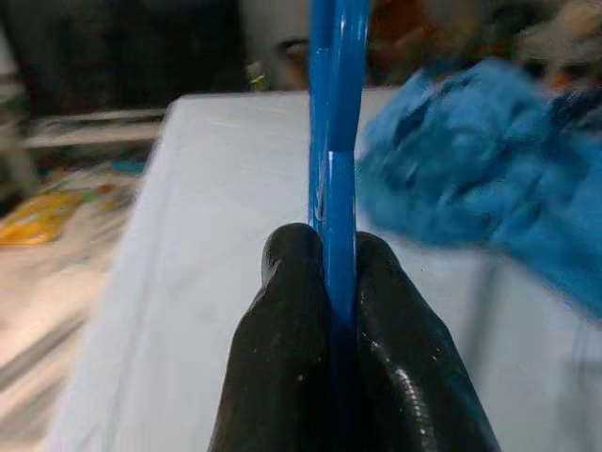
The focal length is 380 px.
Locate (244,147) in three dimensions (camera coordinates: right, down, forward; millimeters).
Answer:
(-79, -109, 516)

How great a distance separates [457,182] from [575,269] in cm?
9.5

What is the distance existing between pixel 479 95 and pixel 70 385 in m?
0.355

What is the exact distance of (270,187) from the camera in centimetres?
40.3

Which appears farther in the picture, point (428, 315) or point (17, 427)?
point (17, 427)

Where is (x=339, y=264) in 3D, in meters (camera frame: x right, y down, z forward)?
(0.007, 0.007, 0.072)

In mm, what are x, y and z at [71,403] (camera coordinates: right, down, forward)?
(-116, 88, 191)

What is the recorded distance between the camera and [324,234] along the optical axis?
7.5 cm

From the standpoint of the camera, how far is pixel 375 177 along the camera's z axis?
298 mm

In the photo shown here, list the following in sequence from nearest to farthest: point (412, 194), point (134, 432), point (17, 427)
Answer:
1. point (134, 432)
2. point (412, 194)
3. point (17, 427)

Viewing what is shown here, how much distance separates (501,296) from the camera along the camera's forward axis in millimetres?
254

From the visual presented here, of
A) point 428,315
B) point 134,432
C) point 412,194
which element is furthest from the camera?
point 412,194

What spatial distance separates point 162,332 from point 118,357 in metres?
0.026

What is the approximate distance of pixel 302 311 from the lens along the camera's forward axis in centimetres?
6.3

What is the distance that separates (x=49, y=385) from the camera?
3.363 feet

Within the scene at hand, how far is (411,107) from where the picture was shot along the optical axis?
31.6 cm

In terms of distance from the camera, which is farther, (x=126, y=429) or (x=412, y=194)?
(x=412, y=194)

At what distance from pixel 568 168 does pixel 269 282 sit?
30.2cm

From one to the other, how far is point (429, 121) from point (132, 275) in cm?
25.8

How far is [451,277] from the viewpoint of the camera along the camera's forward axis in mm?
271

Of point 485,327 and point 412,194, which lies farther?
point 412,194

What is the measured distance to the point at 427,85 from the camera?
13.39 inches
